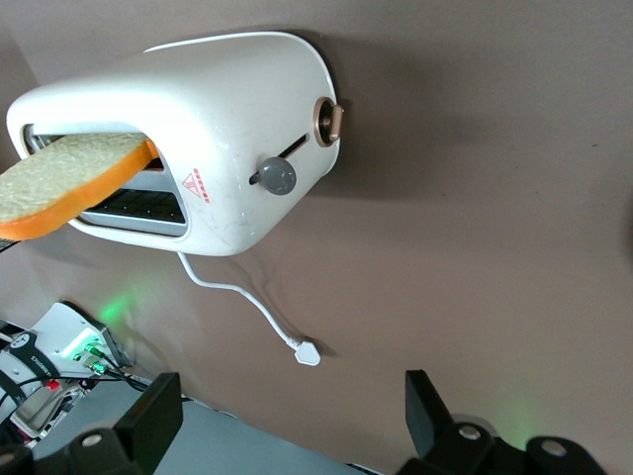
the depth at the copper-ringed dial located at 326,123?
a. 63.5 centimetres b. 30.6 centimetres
b. 30.6 centimetres
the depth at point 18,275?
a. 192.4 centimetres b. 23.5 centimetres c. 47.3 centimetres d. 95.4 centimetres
d. 95.4 centimetres
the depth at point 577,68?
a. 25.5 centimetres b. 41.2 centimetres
a. 25.5 centimetres
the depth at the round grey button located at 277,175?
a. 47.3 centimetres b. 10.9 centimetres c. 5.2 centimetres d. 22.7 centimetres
d. 22.7 centimetres
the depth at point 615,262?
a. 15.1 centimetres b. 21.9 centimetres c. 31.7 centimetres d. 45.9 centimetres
c. 31.7 centimetres
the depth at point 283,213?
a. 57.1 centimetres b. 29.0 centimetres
b. 29.0 centimetres
